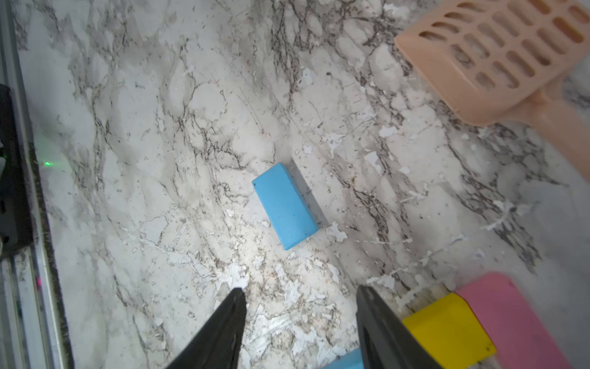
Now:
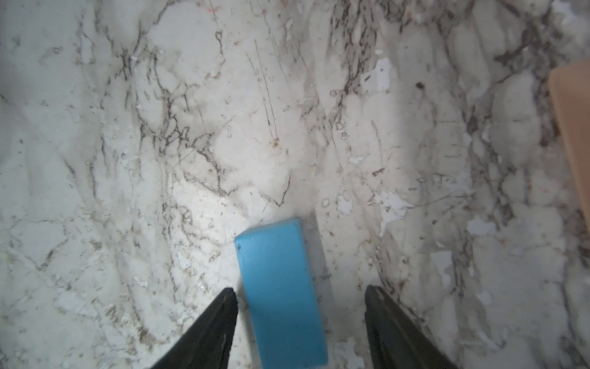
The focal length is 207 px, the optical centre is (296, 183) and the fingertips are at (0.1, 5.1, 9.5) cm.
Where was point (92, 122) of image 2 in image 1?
[170, 158]
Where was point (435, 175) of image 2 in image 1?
[352, 114]
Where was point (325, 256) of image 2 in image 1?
[305, 181]
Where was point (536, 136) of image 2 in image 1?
[400, 72]
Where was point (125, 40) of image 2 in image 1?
[178, 113]
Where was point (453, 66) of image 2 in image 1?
[342, 57]
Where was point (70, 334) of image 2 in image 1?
[179, 276]
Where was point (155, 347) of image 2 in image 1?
[225, 267]
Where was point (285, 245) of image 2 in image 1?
[276, 174]
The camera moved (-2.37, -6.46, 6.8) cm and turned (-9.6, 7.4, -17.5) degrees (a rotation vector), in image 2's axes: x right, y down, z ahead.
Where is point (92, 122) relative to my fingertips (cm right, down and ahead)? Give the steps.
In image 1: (170, 158)
Lens distortion: small
Corrected for the turn = (170, 158) rotated by (9.6, -7.4, 17.5) degrees = (144, 70)
Shift in x = 144 - 92 = 52 px
Pixels from centre = 144 - 296 = -152 px
Depth = (focal length * move right - pixels from centre * move ahead) / shift = (207 * (-2.37) - (-152) * 6.8) / 52 = (-490.59 - (-1033.6)) / 52 = 543.01 / 52 = 10.4 cm
Right of the camera ~ -10.3 cm
Down from the camera ~ -2.9 cm
Offset = (right, down, depth) - fingertips = (-10.3, -2.9, 10.4) - (0.1, 5.1, 9.5) = (-10.4, -8.0, 0.9) cm
Would the fingertips close on that exact spot? no
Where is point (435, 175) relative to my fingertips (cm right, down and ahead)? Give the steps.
In image 1: (352, 114)
Lens distortion: small
Corrected for the turn = (352, 114) rotated by (9.6, -7.4, 17.5) degrees = (351, 94)
Shift in x = 351 - 435 = -84 px
Pixels from centre = 351 - 296 = 55 px
Depth = (focal length * move right - pixels from centre * move ahead) / shift = (207 * (-2.37) - 55 * 6.8) / (-84) = (-490.59 - 374) / (-84) = -864.59 / (-84) = 10.3 cm
Right of the camera = (x - centre x) * depth / focal length = (435 - 296) * 10.3 / 207 = 6.9 cm
Down from the camera = (y - centre y) * depth / focal length = (175 - 183) * 10.3 / 207 = -0.4 cm
Offset = (right, down, depth) - fingertips = (6.9, -0.4, 10.3) - (0.1, 5.1, 9.5) = (6.8, -5.5, 0.8) cm
Would the fingertips close on that exact spot? no
